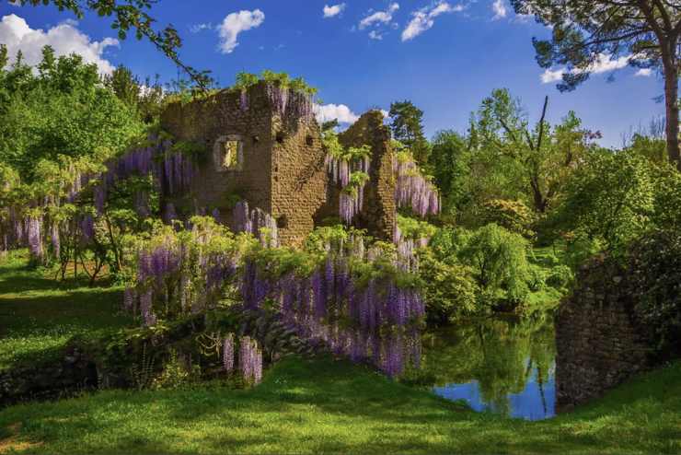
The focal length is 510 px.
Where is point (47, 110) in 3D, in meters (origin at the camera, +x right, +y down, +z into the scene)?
(-16.02, -6.36, 27.95)

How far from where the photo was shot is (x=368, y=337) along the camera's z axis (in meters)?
9.18

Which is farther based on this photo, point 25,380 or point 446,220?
point 446,220

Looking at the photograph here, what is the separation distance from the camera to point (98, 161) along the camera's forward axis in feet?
56.9

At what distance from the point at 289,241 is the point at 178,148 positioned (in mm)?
4814

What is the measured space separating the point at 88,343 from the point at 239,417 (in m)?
5.73

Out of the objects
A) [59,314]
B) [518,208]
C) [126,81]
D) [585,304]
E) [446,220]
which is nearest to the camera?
[585,304]

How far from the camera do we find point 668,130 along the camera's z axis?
57.7 feet

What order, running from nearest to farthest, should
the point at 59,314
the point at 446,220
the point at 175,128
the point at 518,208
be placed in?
the point at 59,314, the point at 175,128, the point at 518,208, the point at 446,220

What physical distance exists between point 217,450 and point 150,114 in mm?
37981

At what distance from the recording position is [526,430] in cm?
632

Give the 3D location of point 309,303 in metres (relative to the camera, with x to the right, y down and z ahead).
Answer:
(-0.60, 1.48, 9.97)

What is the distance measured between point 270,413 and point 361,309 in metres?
2.79

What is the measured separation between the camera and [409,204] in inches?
781

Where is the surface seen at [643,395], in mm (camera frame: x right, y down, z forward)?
(4295, 2379, 7242)

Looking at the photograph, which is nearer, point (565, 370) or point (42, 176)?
point (565, 370)

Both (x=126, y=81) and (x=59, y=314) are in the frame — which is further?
(x=126, y=81)

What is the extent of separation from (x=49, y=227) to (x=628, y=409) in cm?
1504

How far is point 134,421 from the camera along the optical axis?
641 centimetres

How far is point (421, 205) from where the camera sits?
19484 mm

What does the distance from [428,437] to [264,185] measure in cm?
1068

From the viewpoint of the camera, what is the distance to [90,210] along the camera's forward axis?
15.2 metres

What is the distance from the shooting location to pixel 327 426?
20.5ft
